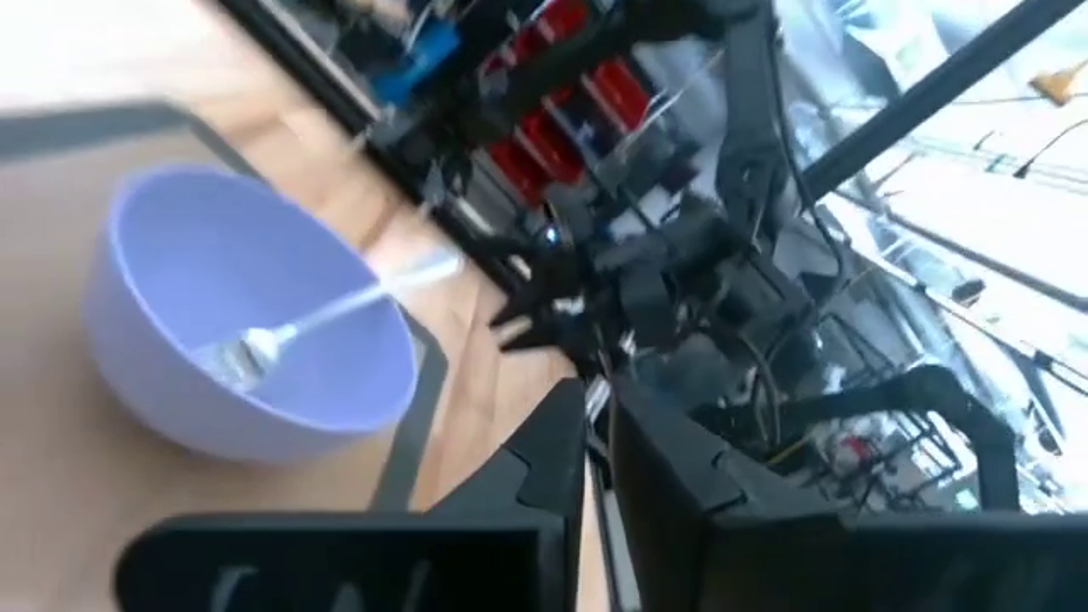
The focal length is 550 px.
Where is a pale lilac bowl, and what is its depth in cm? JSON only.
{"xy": [216, 262], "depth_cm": 28.5}
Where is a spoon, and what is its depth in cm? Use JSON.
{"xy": [240, 359], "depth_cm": 27.4}
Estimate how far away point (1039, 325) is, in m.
3.180
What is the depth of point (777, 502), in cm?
6.0
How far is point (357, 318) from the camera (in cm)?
31.5
